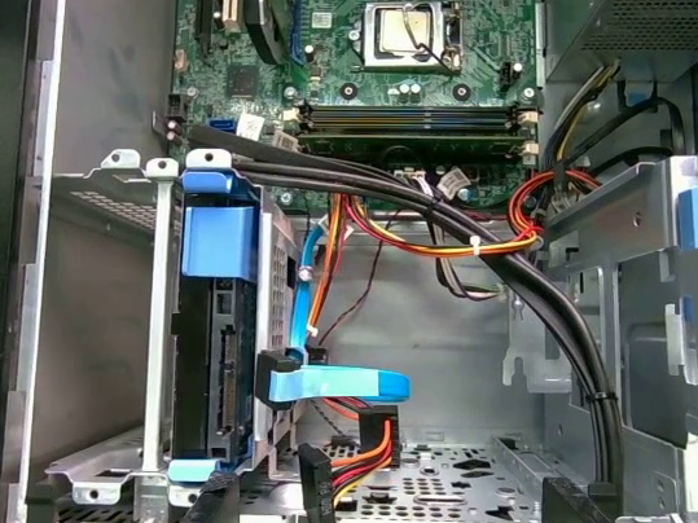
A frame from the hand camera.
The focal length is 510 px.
<question>How long would a straight line from the disk near column 219, row 348 to the spot at pixel column 294, row 249 be (inches)? Digits only.</question>
<answer>3.8</answer>
<question>How long would a straight line from the spot at pixel column 584, row 504 to the spot at pixel column 288, row 306 be (inches)? Digits only.</question>
<answer>6.7</answer>
<question>How long would a straight line from the spot at pixel column 438, row 492 to the spot at pixel column 552, row 286 be (inches)? Digits only.</question>
<answer>4.3</answer>
<question>How long would a straight line from the spot at pixel column 470, row 202 to the spot at pixel column 33, row 93 be (inches)? Digits only.</question>
<answer>9.6</answer>
<question>How far away does the disk near column 219, row 348 sit from the point where this was shot (inches)? Digits only.</question>
<answer>7.6</answer>
<question>Camera distance of the spot at pixel column 294, row 249 (inches)? Digits only.</question>
<answer>11.0</answer>
<question>Which of the spot at pixel column 33, row 93 and the spot at pixel column 438, row 492 is at the front, depth-wise?</question>
<answer>spot at pixel column 33, row 93</answer>
